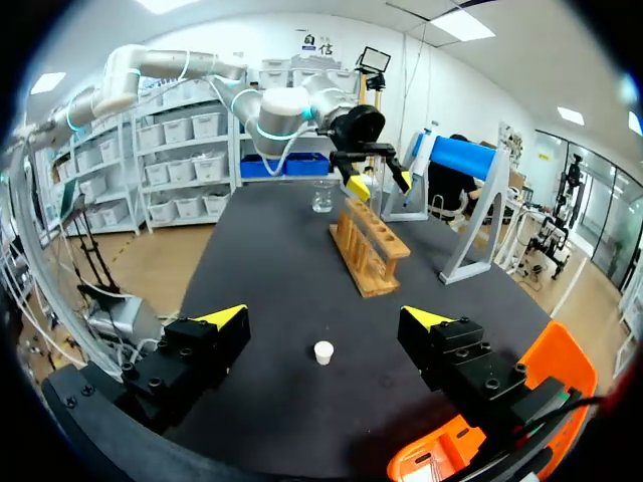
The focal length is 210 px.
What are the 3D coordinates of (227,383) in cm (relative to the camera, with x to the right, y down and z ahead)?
(-11.5, 17.4, 18.3)

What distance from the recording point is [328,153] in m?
2.471

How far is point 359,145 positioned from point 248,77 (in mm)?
2348

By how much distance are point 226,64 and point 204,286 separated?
67.9 cm

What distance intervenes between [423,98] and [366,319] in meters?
3.136

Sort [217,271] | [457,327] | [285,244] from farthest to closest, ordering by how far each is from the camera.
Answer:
[285,244]
[217,271]
[457,327]

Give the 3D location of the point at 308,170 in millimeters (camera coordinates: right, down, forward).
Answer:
(-157, -607, 1934)

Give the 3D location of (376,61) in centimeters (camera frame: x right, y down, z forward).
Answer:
(45.2, -154.4, 138.5)

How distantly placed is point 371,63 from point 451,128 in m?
1.955

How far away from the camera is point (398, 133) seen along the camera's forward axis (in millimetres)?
2477

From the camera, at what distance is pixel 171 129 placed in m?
1.482

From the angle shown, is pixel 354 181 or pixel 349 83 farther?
pixel 349 83

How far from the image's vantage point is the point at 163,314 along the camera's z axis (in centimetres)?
101.8

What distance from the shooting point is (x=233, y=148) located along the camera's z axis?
1.728 metres

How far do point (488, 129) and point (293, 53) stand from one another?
11.364 feet

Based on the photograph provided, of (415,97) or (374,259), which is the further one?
(415,97)

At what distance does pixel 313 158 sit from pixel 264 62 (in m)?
1.207

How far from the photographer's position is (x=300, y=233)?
514 millimetres

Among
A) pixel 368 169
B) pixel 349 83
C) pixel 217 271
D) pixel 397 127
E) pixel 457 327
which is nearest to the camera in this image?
pixel 457 327

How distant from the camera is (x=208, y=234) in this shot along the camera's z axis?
195.3 centimetres

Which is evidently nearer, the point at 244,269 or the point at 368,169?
the point at 244,269

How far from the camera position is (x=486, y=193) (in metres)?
0.286

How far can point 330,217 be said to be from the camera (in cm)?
60.8
